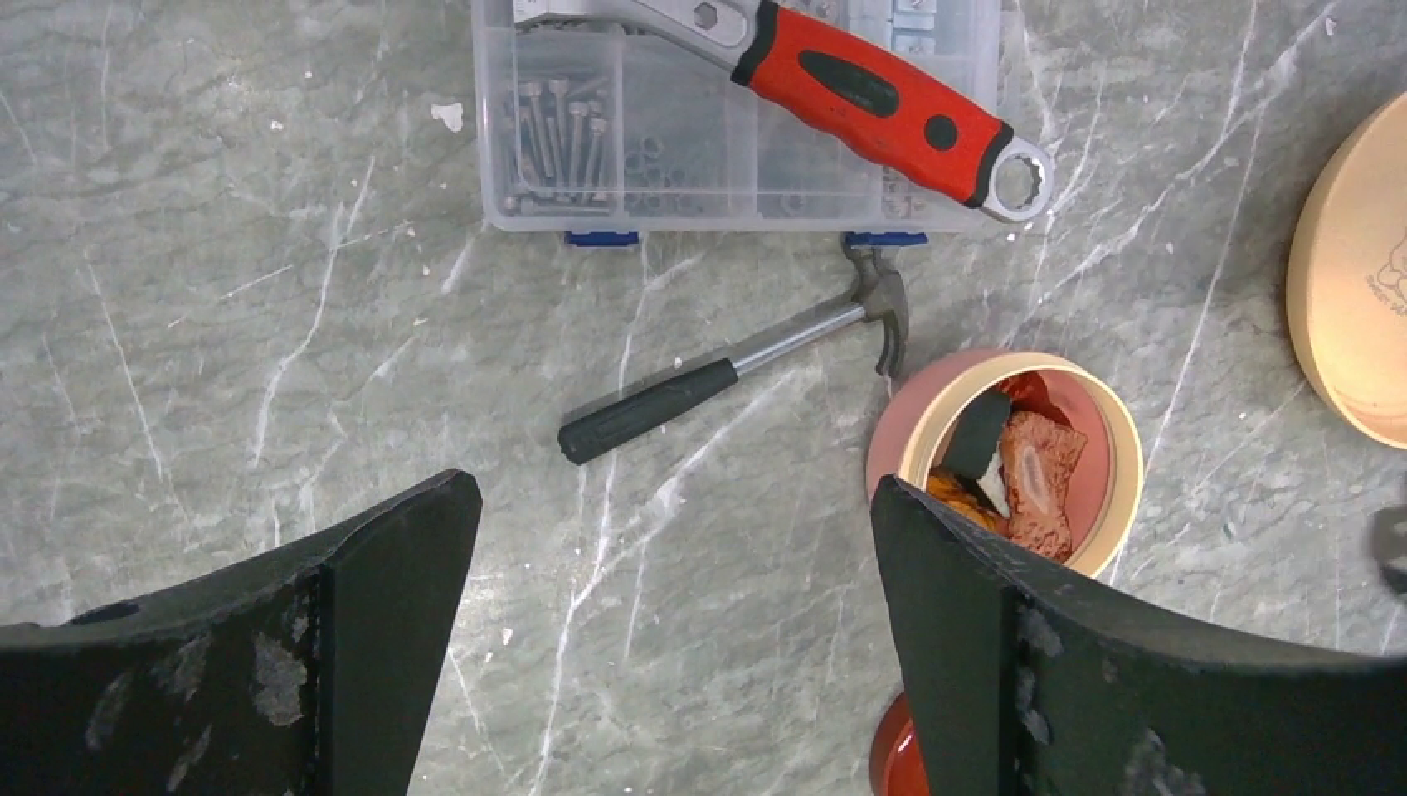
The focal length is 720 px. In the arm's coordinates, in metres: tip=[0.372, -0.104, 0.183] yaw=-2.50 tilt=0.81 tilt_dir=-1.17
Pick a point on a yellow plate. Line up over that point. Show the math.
Yellow plate: at (1346, 289)
Spot straight below the gripper: (596, 401)
Error right in the image ~ 0.405 m
Error up in the image ~ 0.056 m
Image right, in the arm's axes = (cos(yaw), sin(yaw)) = (cos(-2.50), sin(-2.50)) = (-0.801, -0.598)
Image up, in the arm's axes = (-sin(yaw), cos(yaw)) = (0.598, -0.801)
Move = error right * image right + error up * image up = 0.405 * (-0.801, -0.598) + 0.056 * (0.598, -0.801) = (-0.291, -0.287) m
Target = tip + move = (0.372, -0.104) + (-0.291, -0.287) = (0.081, -0.391) m
Distance to move = sqrt((-0.291)**2 + (-0.287)**2) = 0.409 m
Lined up already (within 0.02 m)? 0.409 >= 0.02, so no
